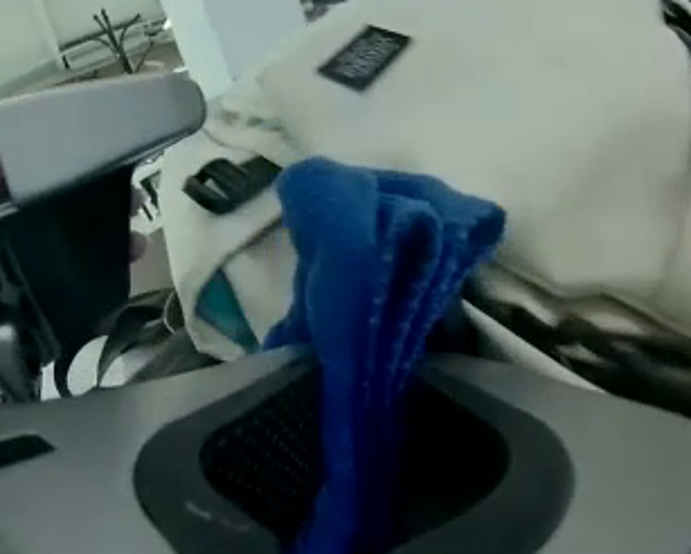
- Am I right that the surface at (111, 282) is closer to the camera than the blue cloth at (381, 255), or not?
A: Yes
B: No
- B
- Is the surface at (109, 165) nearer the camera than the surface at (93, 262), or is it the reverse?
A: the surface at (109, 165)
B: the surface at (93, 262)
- A
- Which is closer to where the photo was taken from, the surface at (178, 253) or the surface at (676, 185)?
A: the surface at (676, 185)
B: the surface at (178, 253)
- A
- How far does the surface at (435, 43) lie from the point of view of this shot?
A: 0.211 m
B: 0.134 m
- B
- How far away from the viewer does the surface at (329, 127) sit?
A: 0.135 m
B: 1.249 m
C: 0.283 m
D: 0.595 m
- A
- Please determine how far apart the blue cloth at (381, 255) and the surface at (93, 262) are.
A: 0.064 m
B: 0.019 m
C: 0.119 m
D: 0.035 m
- C
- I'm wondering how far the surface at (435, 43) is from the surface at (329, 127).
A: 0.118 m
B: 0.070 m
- B
